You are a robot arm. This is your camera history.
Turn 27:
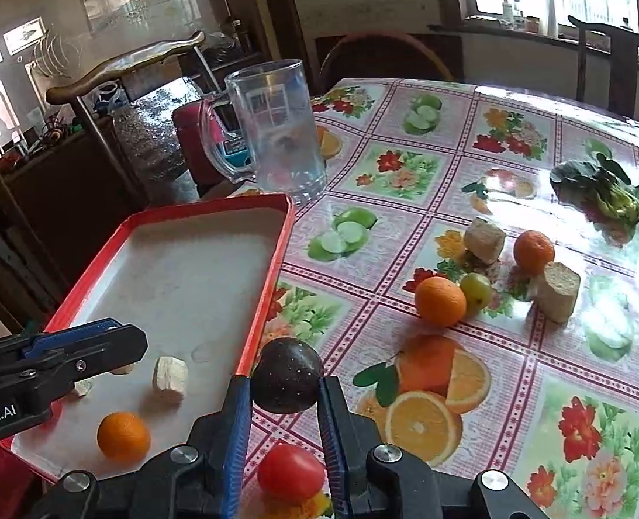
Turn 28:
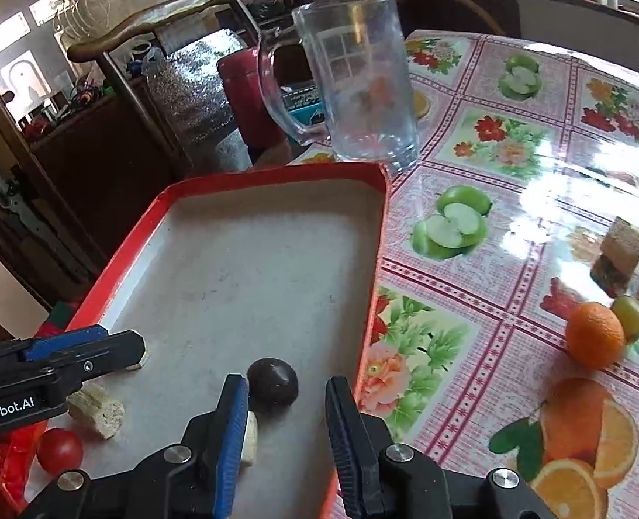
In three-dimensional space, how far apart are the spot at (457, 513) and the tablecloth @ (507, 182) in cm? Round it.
26 cm
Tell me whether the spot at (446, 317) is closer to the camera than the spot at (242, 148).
yes
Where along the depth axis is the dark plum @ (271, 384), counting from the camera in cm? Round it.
16 cm
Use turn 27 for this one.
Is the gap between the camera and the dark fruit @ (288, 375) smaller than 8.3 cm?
no
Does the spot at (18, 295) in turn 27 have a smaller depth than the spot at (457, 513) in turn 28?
no
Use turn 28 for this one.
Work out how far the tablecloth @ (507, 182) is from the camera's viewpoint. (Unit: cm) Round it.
26 cm
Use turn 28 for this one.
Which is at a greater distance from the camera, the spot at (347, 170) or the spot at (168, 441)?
the spot at (347, 170)
